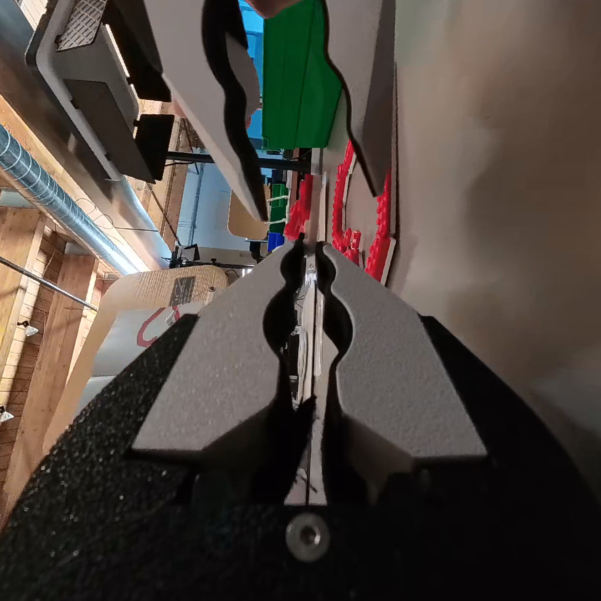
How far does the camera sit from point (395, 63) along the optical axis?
0.797 ft

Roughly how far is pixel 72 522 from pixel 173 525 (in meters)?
0.017

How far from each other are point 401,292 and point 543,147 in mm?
112

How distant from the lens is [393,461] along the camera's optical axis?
6.6cm

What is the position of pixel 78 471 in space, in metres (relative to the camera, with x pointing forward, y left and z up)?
(0.063, 0.036, -0.028)

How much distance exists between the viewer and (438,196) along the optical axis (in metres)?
0.167

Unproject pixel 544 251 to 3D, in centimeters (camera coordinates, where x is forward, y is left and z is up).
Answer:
(10.0, -6.8, 1.4)

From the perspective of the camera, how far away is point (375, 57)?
0.366 feet

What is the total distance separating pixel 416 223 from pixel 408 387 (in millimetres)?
134

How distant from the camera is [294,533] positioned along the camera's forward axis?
53mm

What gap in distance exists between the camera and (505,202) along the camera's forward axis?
118 mm

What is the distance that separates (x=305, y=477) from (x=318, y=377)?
124mm

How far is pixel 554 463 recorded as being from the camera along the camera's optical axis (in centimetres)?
6.4

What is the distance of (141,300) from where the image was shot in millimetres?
662

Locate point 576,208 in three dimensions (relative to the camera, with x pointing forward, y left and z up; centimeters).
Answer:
(9.0, -7.0, 2.4)

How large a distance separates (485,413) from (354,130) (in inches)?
3.76

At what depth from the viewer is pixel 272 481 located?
26.8cm

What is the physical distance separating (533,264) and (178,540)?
0.353 feet
